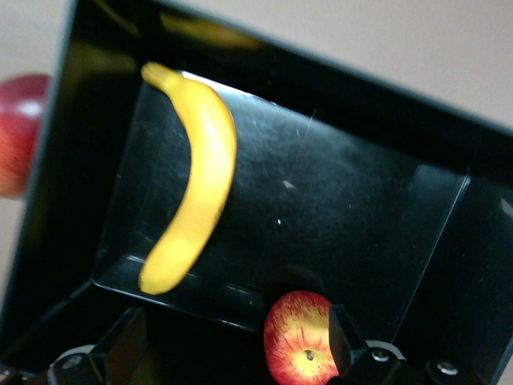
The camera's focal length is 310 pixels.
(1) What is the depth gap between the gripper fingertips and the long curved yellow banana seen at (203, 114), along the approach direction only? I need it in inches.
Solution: around 3 in
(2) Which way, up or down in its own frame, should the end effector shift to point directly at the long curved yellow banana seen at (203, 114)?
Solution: up
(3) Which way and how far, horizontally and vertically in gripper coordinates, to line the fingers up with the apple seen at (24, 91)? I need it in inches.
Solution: left by 6 in, up by 5 in
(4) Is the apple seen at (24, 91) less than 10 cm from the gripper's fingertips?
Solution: no
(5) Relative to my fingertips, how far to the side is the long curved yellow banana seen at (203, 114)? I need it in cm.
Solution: left by 3 cm
